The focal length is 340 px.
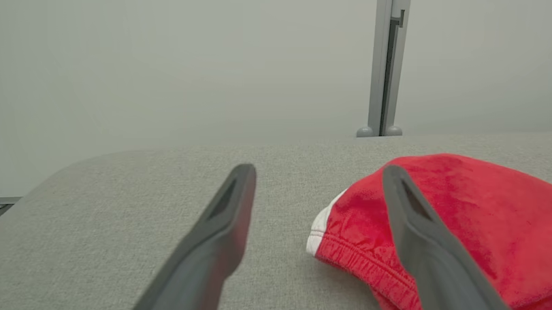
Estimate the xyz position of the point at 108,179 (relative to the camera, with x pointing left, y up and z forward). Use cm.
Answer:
(19.7, -2.9, 42.9)

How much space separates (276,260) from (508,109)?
738 millimetres

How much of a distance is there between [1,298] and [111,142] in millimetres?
602

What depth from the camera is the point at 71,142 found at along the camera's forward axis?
848 millimetres

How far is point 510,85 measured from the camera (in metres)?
0.690

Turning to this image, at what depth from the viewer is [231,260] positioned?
3.32 inches

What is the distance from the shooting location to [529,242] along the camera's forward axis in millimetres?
178

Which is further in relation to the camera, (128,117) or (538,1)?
(128,117)

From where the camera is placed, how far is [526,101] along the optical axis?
2.307ft

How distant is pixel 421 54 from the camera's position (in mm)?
679

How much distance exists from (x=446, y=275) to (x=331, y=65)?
0.683 m

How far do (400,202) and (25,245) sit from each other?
36.9 centimetres

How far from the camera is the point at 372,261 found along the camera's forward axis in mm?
210

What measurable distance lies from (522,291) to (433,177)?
0.287 ft

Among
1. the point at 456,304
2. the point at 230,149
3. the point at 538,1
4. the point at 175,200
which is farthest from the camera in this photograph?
the point at 538,1

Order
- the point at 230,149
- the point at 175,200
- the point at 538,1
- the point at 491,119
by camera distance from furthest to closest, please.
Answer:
the point at 491,119
the point at 538,1
the point at 230,149
the point at 175,200

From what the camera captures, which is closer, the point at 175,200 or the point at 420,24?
the point at 175,200

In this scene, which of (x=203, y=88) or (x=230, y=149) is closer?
(x=230, y=149)

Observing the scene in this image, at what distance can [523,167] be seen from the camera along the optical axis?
0.349m

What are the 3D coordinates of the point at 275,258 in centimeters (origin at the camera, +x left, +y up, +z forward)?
(0.0, -8.4, 27.2)

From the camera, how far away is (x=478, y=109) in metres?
0.726

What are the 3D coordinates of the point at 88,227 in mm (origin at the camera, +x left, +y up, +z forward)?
(176, -69, 343)

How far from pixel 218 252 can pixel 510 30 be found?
2.643ft
